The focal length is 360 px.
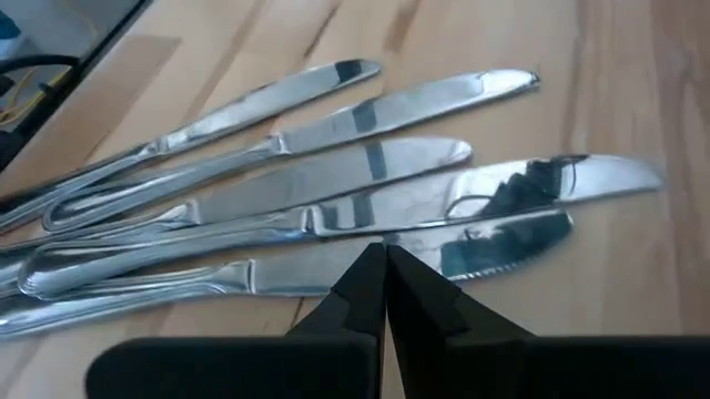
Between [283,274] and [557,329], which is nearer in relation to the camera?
[557,329]

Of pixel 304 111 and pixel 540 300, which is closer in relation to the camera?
pixel 540 300

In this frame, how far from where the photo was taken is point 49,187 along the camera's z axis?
0.159m

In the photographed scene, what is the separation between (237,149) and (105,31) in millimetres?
142

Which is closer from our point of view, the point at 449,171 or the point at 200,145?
the point at 449,171

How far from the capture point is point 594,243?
0.362 feet

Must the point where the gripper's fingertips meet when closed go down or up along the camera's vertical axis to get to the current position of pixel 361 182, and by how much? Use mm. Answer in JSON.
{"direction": "up", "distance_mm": 26}

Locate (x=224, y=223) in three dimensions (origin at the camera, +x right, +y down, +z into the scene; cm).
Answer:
(-4.9, 0.8, 13.7)

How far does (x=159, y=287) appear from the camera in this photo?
0.427 ft

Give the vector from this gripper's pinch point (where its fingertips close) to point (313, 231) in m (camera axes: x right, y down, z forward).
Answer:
(-0.025, -0.008, 0.019)

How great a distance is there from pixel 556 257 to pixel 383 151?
69 mm

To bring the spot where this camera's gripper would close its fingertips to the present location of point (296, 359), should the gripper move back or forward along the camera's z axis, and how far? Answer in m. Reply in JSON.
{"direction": "back", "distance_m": 0.075}

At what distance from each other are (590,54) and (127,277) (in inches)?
7.94

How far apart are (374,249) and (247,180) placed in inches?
2.75

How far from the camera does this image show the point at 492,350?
1.72 inches

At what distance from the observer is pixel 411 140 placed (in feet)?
0.458

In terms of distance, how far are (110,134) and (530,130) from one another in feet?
0.611

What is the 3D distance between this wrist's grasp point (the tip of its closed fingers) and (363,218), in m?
0.023

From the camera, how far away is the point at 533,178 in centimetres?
12.3

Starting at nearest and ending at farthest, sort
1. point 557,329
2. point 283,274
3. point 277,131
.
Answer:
point 557,329 → point 283,274 → point 277,131

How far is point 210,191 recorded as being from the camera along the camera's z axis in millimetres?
147

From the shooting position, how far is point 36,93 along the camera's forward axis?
0.195 metres

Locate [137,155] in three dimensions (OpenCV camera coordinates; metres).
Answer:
(-0.096, -0.020, 0.158)

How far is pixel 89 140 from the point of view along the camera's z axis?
172mm

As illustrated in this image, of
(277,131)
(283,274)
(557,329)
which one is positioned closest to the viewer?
(557,329)

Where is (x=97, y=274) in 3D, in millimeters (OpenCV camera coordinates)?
(-97, 28, 135)

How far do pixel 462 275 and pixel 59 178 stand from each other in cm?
17.6
